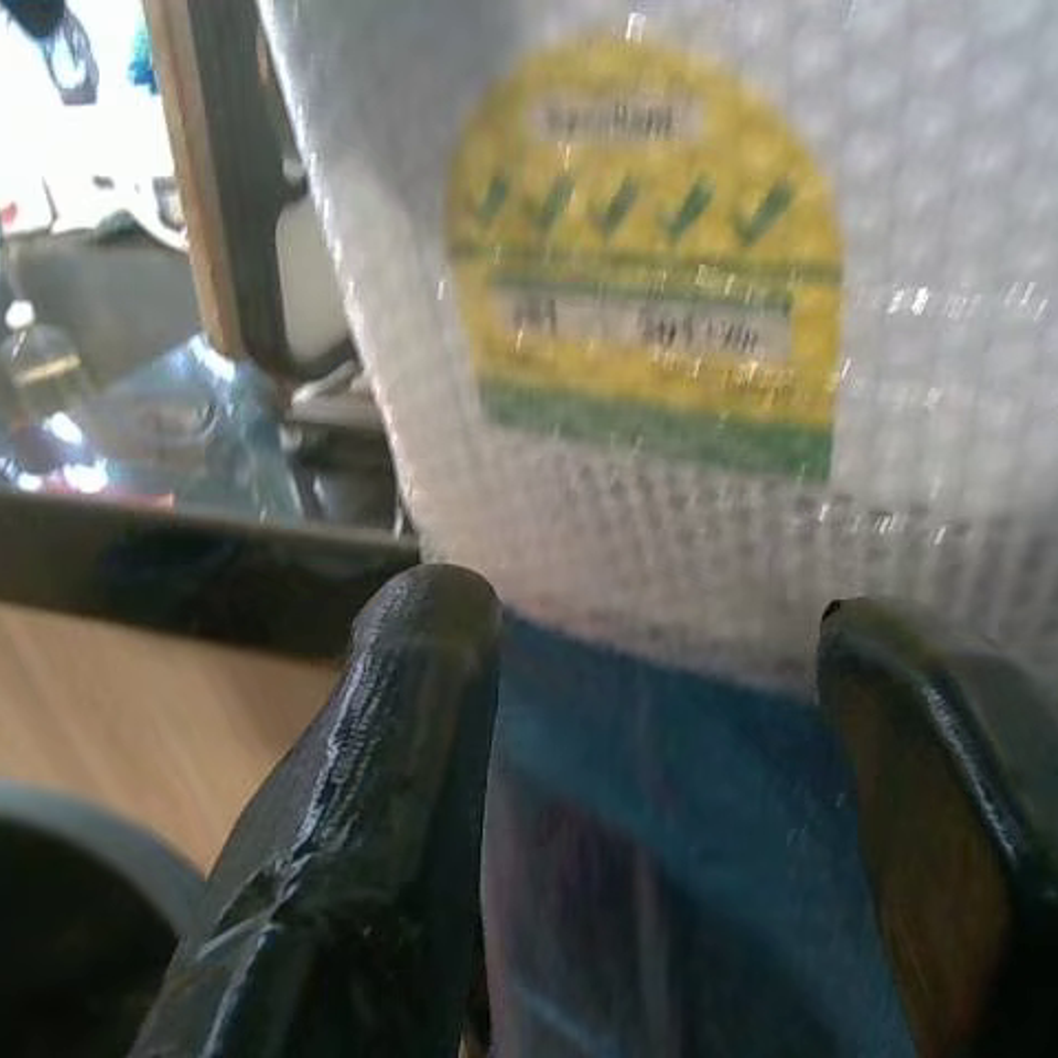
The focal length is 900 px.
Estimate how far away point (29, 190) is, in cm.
92.0
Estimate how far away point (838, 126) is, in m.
0.135
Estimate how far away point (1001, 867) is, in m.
0.061
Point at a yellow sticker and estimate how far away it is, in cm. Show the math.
Pixel: (642, 245)
Opposite edges: (629, 437), (667, 42)
Size in pixels = √((667 − 629)² + (437 − 42)²) = 397 px
Actual size ≈ 7.5 cm
Distance = focal length × actual size ÷ size in pixels = 900 × 7.5 ÷ 397 = 17.0 cm
